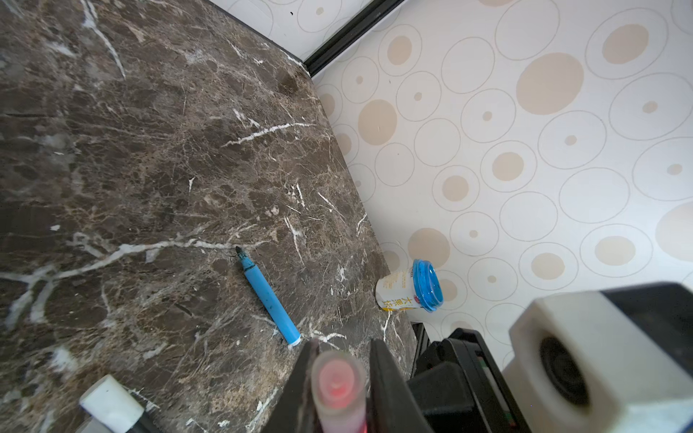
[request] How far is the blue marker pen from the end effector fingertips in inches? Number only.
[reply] 7.4
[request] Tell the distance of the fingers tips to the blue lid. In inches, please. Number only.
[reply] 15.2
